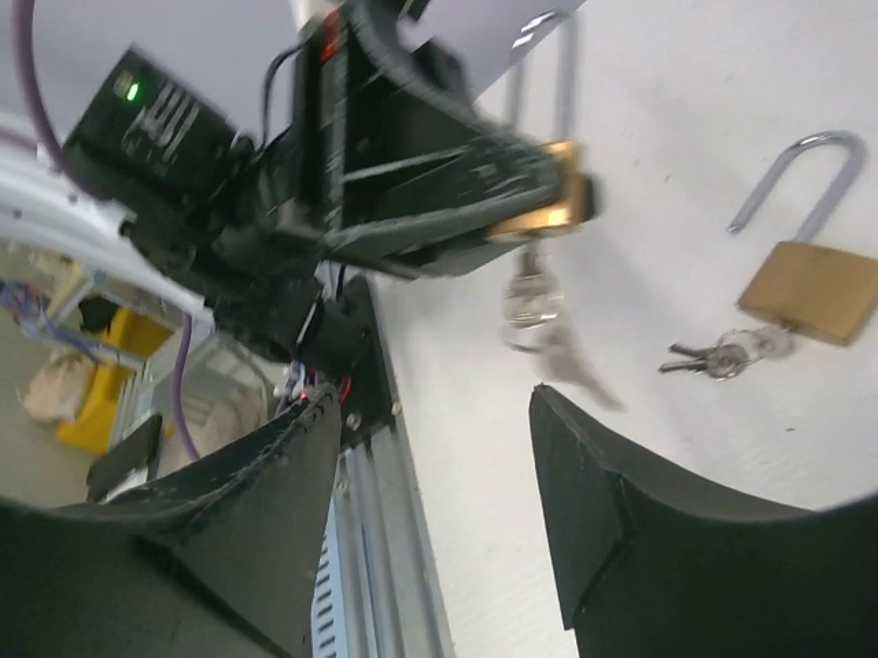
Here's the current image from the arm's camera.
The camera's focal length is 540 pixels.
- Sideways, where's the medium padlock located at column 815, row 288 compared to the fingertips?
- Right: 19.5 centimetres.
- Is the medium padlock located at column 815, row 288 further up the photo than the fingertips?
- Yes.
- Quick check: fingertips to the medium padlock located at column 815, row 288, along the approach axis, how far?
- About 11.0 centimetres.
